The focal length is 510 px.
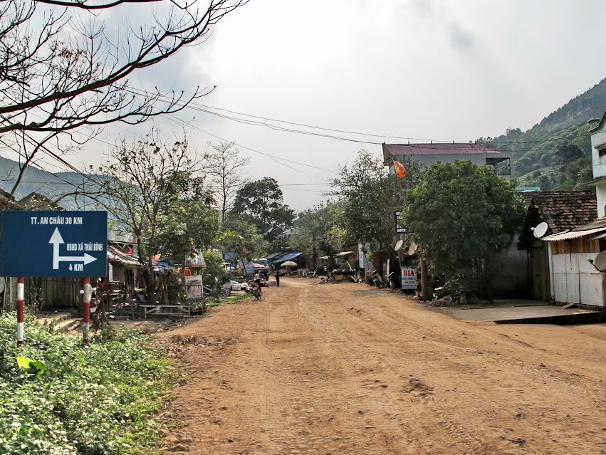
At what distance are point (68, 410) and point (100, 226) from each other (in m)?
3.14

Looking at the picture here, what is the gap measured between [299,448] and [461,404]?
219cm

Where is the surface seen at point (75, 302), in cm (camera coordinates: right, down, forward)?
(-804, 267, 1804)

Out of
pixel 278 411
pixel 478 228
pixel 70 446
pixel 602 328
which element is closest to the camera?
pixel 70 446

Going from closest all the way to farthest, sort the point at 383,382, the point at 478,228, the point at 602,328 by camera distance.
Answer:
the point at 383,382 → the point at 602,328 → the point at 478,228

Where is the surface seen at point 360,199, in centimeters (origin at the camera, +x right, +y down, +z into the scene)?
(383, -183, 3420)

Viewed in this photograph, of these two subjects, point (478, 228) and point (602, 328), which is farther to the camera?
point (478, 228)

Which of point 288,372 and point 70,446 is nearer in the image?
point 70,446

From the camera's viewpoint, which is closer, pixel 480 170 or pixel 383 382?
pixel 383 382

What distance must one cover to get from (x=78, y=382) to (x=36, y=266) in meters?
2.00

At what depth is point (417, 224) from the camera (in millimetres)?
20109

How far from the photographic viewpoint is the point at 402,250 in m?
29.2

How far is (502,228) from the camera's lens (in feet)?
65.2

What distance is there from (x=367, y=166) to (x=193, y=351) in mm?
25992

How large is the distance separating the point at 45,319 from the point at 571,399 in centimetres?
1187

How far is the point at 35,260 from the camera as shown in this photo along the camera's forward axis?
704 centimetres

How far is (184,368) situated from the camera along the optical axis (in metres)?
9.30

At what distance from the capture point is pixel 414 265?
3081 centimetres

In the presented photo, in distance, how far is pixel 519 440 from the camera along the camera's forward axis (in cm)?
473

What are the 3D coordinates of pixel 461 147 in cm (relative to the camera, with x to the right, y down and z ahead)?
(1791, -910, 5861)

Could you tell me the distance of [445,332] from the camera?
40.9ft

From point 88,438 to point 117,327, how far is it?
1079 centimetres

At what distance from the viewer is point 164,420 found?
5.95 meters
